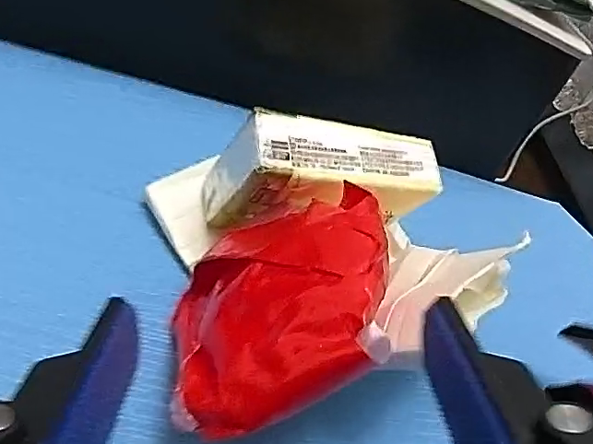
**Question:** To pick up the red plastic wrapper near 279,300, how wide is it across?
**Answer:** From the image, the width of the red plastic wrapper near 279,300 is estimated at 6.3 cm.

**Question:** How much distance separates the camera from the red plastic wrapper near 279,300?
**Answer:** Looking through the camera, the red plastic wrapper near 279,300 is about 14.8 cm away.

